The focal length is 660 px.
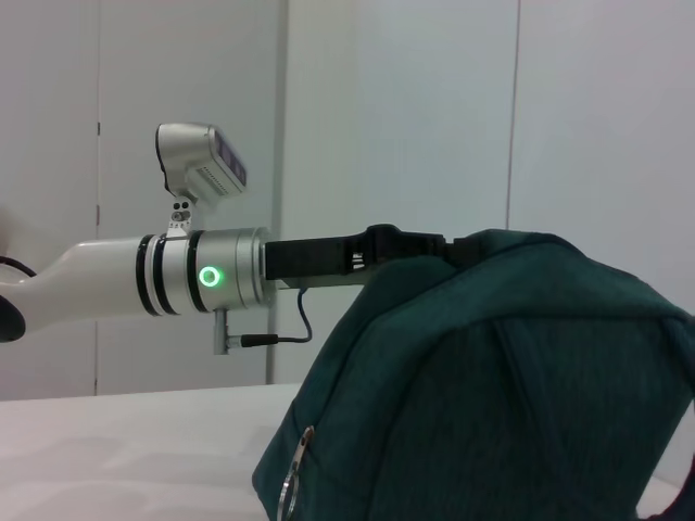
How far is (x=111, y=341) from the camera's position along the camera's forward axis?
138.6 centimetres

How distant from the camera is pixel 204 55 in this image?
1.308 metres

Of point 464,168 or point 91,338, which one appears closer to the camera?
point 464,168

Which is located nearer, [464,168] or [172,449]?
[172,449]

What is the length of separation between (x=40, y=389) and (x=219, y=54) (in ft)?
2.531

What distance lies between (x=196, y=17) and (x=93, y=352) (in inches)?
27.91

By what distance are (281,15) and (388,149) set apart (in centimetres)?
54.7

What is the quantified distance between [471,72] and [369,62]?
0.872ft

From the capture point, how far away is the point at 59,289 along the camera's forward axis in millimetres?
463

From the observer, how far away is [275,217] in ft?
4.637

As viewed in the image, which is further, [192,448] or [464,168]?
[464,168]

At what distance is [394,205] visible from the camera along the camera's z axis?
933mm

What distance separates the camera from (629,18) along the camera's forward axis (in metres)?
0.564

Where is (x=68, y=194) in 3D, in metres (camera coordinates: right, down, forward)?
(-0.551, -0.133, 1.279)

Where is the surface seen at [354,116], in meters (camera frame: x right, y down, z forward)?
(0.000, -0.233, 1.043)

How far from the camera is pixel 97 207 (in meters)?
1.299

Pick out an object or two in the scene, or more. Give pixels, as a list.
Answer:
- bag (489, 380)

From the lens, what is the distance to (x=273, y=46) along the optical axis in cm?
134.5
